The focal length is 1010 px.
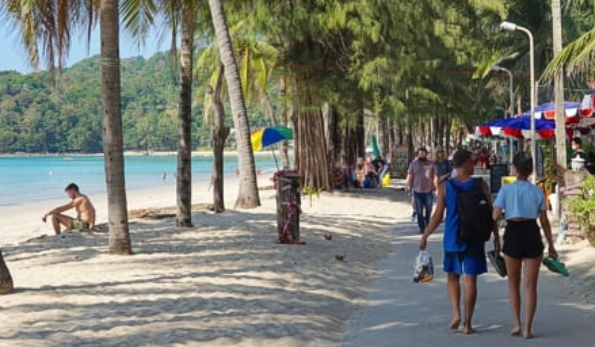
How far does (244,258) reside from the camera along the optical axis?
47.4 ft

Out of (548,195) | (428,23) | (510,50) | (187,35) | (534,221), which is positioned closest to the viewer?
(534,221)

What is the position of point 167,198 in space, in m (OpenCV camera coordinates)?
(-6.95, 1.33, 55.04)

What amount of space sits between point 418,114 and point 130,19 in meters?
15.1

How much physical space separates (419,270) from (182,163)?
9139mm

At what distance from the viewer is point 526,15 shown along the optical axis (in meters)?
45.5

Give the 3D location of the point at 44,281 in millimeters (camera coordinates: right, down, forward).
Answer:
(-2888, 1228, 11890)

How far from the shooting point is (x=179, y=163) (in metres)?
18.1

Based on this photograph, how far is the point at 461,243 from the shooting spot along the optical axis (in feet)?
29.8

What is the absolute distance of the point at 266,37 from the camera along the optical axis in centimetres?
3090

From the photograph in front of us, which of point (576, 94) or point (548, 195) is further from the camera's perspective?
point (576, 94)

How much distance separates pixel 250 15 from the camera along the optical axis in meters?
29.4

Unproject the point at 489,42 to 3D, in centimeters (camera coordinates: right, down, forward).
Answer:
(673, -458, 3475)

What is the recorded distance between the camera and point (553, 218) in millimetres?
22070

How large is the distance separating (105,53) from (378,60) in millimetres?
14286

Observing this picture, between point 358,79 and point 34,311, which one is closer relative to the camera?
point 34,311

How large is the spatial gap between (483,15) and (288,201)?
19.4 metres

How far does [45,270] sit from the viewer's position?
513 inches

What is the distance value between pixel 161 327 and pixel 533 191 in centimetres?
354

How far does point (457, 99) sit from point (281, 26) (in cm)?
921

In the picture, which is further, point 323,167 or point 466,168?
point 323,167

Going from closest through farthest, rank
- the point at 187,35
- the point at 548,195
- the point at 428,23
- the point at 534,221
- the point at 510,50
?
1. the point at 534,221
2. the point at 187,35
3. the point at 548,195
4. the point at 428,23
5. the point at 510,50

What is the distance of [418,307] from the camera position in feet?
36.1
